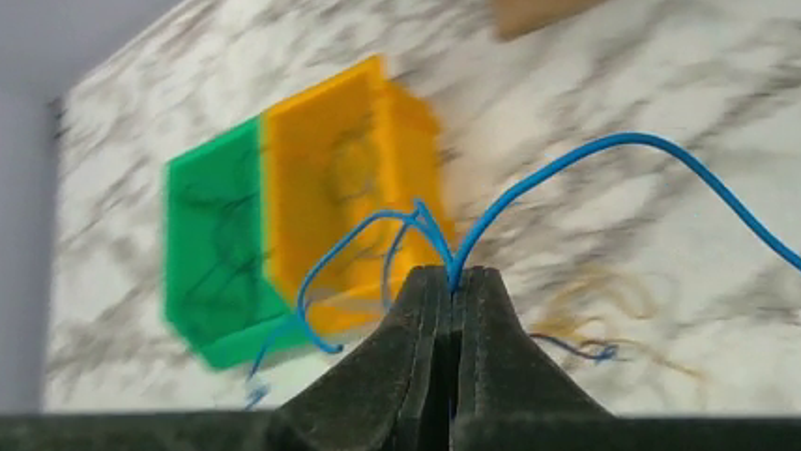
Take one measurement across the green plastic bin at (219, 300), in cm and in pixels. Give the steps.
Actual size ≈ 18.4 cm
Edges: (197, 148), (243, 363)
Size in the image = √((243 − 197)² + (363 − 148)²) = 220 px
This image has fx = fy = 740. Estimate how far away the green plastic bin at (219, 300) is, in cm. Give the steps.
Distance from the camera = focal length × actual size ÷ size in the image = 740 × 18.4 ÷ 220 = 61.9 cm
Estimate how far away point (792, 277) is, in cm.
42.5
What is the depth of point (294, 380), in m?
0.600
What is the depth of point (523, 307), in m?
0.511
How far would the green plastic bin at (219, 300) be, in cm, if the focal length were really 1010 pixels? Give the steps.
Distance from the camera = focal length × actual size ÷ size in the image = 1010 × 18.4 ÷ 220 = 84.5 cm
